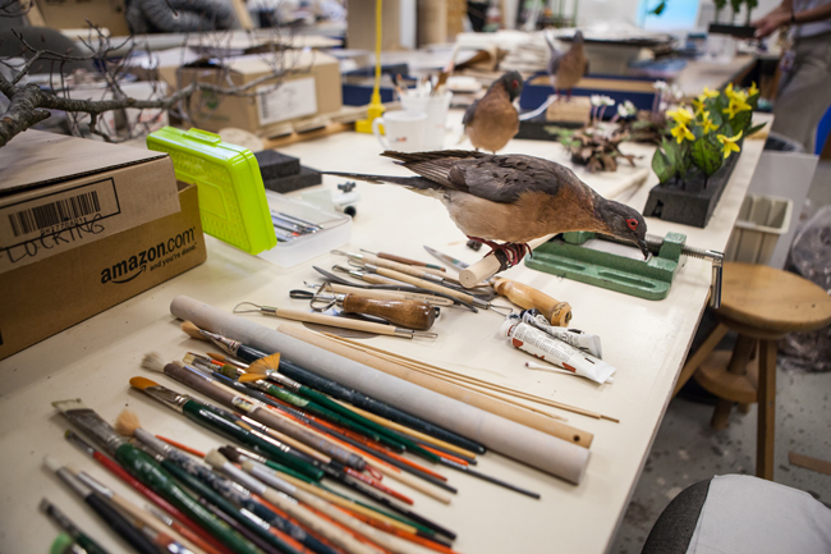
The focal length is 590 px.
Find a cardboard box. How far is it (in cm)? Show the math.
Pixel: (267, 99)
Edge pixels: (192, 100), (339, 83)
Size in pixels = sqrt((339 - 192)^2 + (100 - 83)^2) = 148 px
Actual size: about 31.5 cm
Depth = focal length * actual size / size in pixels = 590 * 31.5 / 148 = 125.6 cm
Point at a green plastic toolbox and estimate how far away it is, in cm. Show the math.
Pixel: (221, 186)
Edge pixels: (173, 127), (271, 247)
Size in pixels = sqrt((271 - 173)^2 + (247 - 127)^2) = 155 px
Actual size: about 18.2 cm
Depth = focal length * actual size / size in pixels = 590 * 18.2 / 155 = 69.3 cm
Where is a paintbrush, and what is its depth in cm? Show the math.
Pixel: (330, 388)
Edge pixels: (182, 324), (483, 452)
Size in pixels = sqrt((483 - 182)^2 + (452 - 324)^2) = 327 px
Actual size: about 28.3 cm
Depth = focal length * actual size / size in pixels = 590 * 28.3 / 327 = 51.1 cm
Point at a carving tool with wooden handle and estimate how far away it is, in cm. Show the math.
Pixel: (331, 320)
Edge pixels: (234, 307), (436, 335)
Size in pixels = sqrt((436 - 234)^2 + (335 - 307)^2) = 204 px
Actual size: about 21.0 cm
Depth = focal length * actual size / size in pixels = 590 * 21.0 / 204 = 60.7 cm
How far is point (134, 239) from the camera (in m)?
0.654
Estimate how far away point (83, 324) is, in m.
0.622
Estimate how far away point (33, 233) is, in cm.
51.1
